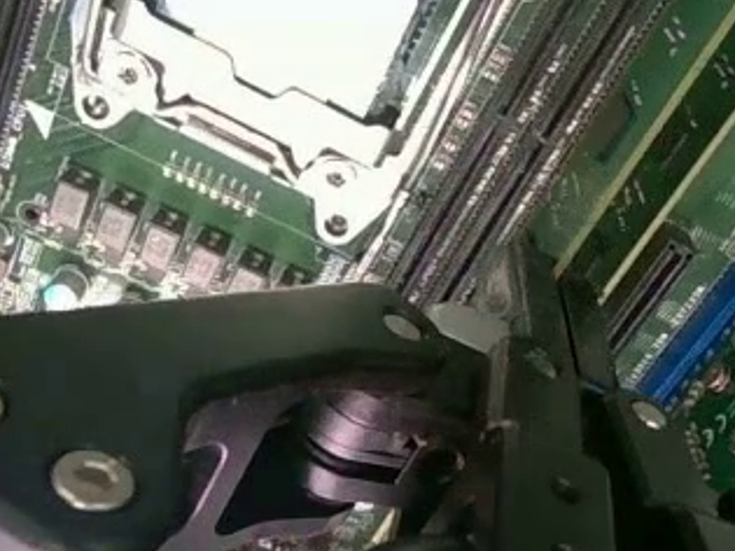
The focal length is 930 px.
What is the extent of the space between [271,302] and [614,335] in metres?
0.123

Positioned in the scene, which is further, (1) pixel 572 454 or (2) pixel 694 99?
(2) pixel 694 99

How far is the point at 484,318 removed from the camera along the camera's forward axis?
0.145 meters

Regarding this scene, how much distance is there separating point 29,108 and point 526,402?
0.459 feet

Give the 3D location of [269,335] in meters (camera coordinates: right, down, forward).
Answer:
(-0.011, 0.007, 0.104)

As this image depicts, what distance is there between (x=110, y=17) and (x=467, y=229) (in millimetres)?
85

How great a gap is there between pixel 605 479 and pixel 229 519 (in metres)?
0.042

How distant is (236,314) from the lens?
0.105 m

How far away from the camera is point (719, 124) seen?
16.3 cm

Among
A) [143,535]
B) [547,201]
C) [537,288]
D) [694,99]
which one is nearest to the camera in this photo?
[143,535]

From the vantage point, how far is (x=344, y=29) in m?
0.185

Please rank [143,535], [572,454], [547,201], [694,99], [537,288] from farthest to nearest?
[547,201]
[694,99]
[537,288]
[572,454]
[143,535]

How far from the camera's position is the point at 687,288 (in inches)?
8.23

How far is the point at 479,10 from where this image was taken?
0.183 meters

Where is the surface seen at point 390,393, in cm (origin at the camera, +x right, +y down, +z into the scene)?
(0.3, 1.5, 11.4)

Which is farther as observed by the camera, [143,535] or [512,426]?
[512,426]

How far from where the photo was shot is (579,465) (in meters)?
0.099

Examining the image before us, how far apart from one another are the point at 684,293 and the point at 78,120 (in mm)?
140

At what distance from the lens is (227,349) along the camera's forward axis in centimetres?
9.9

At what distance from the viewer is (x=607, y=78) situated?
0.613ft

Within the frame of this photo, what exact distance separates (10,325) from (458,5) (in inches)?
4.76

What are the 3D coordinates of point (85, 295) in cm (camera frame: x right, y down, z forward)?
(-6.6, 0.5, 22.7)

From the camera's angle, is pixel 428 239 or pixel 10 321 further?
pixel 428 239
